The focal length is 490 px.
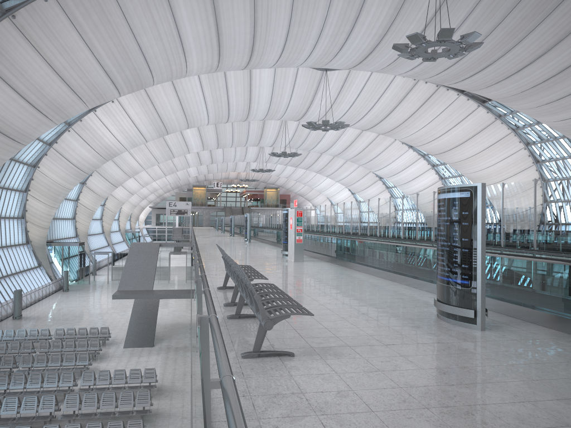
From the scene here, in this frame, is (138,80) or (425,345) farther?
(138,80)

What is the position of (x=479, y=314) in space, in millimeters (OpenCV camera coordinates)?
(2467, 1271, 6277)

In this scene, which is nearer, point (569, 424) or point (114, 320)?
point (569, 424)

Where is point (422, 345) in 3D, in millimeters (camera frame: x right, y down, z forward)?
(1530, 1462, 5505)

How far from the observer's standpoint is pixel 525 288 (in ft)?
23.3

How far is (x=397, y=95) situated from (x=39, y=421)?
3893 cm

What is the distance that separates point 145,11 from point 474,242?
22.1 meters

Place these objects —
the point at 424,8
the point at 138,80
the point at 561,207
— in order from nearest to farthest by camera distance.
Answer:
the point at 561,207
the point at 424,8
the point at 138,80

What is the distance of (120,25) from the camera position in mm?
23924

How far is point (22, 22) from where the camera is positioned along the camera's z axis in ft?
71.8

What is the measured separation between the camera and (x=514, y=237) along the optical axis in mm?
9714

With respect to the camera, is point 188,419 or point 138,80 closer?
point 188,419

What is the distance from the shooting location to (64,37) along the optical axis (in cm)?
2327

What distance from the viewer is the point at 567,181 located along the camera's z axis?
8365 mm

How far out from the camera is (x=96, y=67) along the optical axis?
25.7 m

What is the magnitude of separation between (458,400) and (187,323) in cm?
2831

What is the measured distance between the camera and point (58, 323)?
3018 centimetres

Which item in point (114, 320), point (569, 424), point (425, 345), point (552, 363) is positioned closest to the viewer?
point (569, 424)

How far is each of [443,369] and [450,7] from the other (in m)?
26.5

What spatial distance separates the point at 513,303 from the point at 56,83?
2483cm

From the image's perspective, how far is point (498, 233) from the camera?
10.2 metres

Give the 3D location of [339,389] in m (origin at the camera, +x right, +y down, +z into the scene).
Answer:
(0.44, 1.42, 4.00)

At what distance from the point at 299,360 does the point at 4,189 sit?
38.3m
